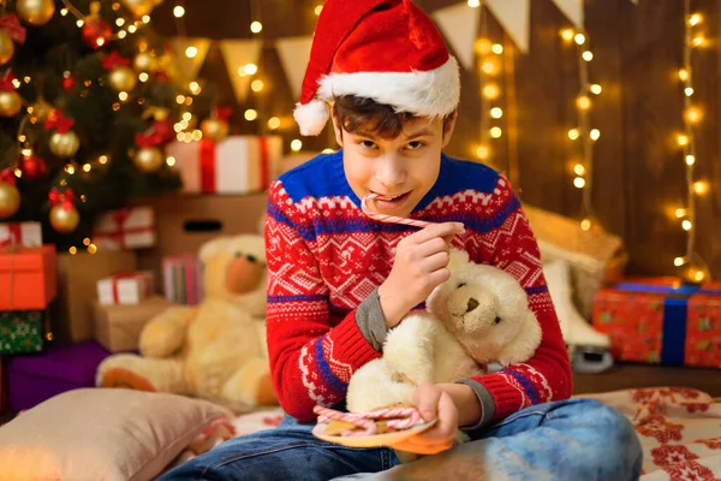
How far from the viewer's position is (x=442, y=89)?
1.17 metres

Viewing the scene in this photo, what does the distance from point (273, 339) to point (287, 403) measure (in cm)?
10

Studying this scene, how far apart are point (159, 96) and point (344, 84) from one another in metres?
1.57

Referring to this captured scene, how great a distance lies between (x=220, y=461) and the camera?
1171mm

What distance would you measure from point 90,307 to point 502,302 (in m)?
1.76

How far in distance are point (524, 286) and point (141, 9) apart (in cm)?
169

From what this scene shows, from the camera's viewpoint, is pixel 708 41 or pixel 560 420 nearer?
pixel 560 420

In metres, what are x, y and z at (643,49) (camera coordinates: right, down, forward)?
(0.86, -0.58, 2.58)

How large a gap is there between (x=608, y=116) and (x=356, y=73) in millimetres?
1703

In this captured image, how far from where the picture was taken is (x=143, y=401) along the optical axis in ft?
5.61

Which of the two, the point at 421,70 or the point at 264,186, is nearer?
the point at 421,70

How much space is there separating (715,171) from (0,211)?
2.05 metres

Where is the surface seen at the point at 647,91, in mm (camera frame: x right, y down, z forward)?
(882, -457, 2604)

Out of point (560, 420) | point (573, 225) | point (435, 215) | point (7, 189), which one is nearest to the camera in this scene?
point (560, 420)

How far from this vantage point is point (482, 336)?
45.0 inches

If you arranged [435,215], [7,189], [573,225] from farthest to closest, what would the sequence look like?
1. [573,225]
2. [7,189]
3. [435,215]

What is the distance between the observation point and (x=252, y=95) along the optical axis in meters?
3.12

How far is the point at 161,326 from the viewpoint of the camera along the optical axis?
2.30m

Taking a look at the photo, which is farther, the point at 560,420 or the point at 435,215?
the point at 435,215

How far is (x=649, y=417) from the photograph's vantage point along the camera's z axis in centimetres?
179

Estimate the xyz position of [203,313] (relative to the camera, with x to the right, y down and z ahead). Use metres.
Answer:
(-0.44, 0.20, 2.35)

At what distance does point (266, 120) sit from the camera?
124 inches

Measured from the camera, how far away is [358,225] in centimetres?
131
